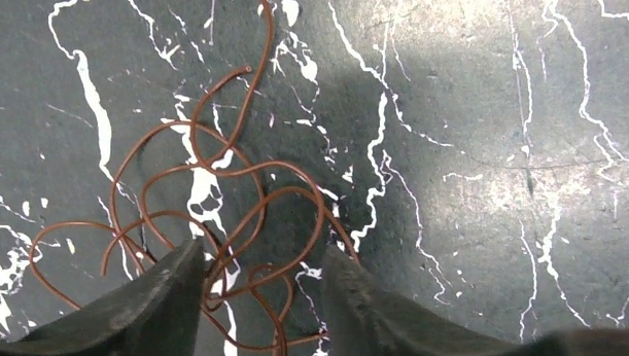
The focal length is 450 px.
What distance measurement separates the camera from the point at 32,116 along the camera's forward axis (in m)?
0.19

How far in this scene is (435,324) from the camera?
0.265ft

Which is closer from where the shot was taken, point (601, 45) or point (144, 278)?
point (144, 278)

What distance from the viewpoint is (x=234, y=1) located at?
0.16 m

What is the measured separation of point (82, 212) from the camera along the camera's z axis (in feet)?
0.64

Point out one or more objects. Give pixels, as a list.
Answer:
- thin brown cable [219,201]

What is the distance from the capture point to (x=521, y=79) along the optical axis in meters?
0.16

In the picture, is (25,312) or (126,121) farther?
(25,312)

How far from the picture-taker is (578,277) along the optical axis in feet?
0.55

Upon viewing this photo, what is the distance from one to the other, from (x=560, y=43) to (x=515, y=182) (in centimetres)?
4.7

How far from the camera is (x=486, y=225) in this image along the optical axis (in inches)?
6.66

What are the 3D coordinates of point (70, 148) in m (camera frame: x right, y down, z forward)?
(-0.109, -0.013, 0.189)

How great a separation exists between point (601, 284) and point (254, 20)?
157mm

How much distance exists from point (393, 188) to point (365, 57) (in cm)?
4.9

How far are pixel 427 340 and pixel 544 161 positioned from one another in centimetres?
11.4

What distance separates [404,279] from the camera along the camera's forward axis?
0.18 m

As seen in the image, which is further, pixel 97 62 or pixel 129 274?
pixel 129 274

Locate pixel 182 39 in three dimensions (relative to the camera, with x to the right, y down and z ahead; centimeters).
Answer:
(-5.1, -5.4, 17.0)
